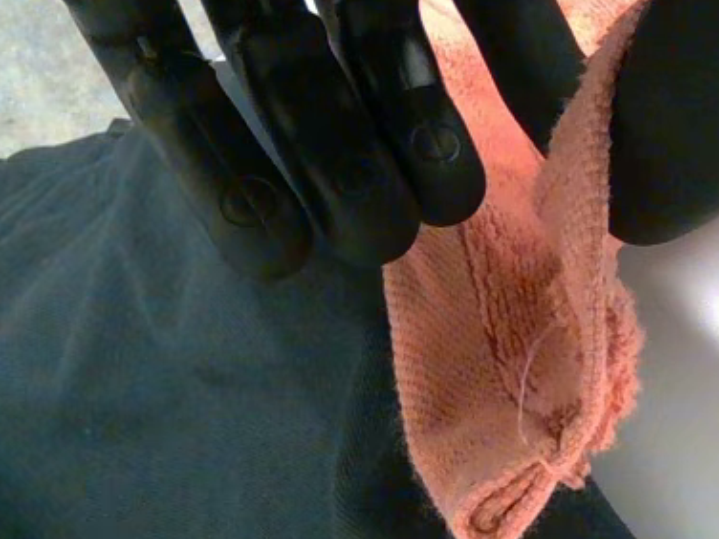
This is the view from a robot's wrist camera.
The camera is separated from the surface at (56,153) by 0.397m.
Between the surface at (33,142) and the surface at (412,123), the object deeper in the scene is the surface at (33,142).
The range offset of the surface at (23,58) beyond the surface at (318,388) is 0.381m.
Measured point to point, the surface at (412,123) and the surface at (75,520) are 0.134m apart.
